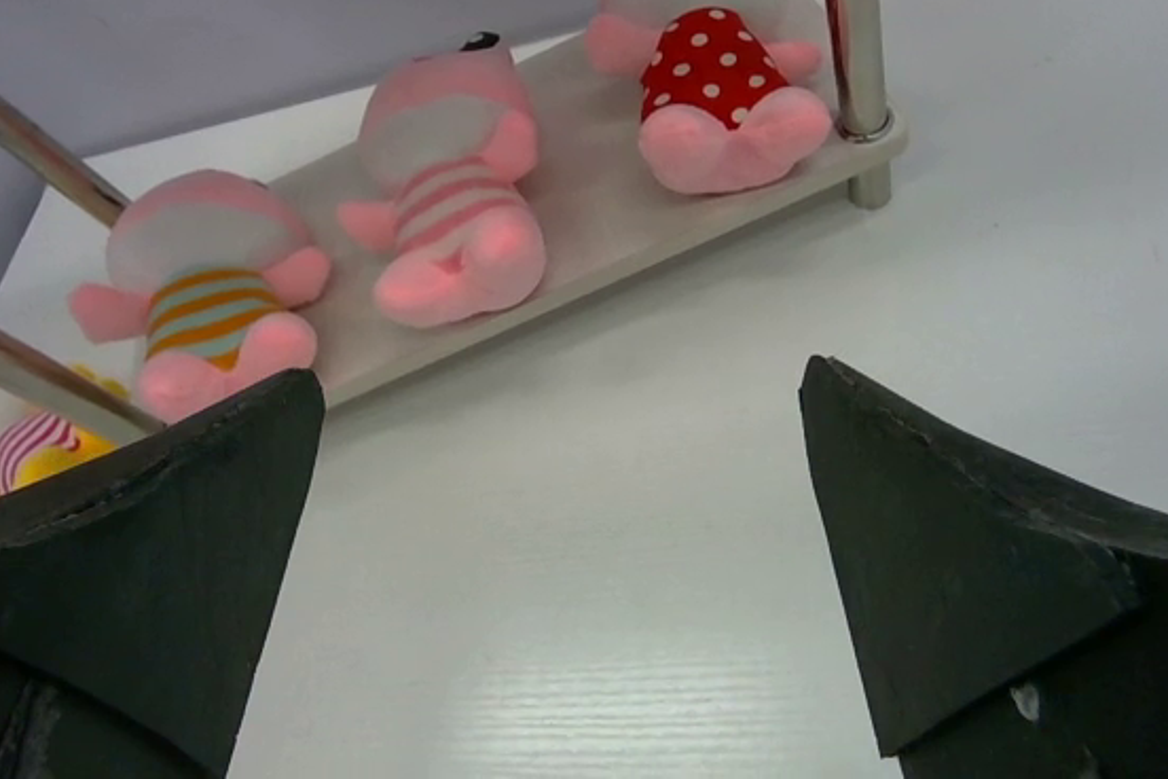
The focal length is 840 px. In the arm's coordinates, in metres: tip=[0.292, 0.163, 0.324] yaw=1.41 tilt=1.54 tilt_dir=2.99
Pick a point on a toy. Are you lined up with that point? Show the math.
Toy: at (690, 17)
Going straight down, the gripper lands at: (815, 707)
Gap right in the picture ≈ 0.009 m (measured parallel to the ground, though from here the point appears left of the landing spot)
Gap up in the picture ≈ 0.305 m
Picture right, in the arm's axes = (cos(yaw), sin(yaw)) = (cos(1.41), sin(1.41)) = (0.160, 0.987)
Picture up, in the arm's axes = (-sin(yaw), cos(yaw)) = (-0.987, 0.160)
Move = gap right × picture right + gap up × picture up = 0.009 × (0.160, 0.987) + 0.305 × (-0.987, 0.160) = (-0.300, 0.058) m
Goal = tip + move = (0.292, 0.163) + (-0.300, 0.058) = (-0.008, 0.221) m
Distance to move = √((-0.300)² + 0.058²) = 0.306 m
Lined up (within 0.02 m)? 0.306 ≥ 0.02, so no
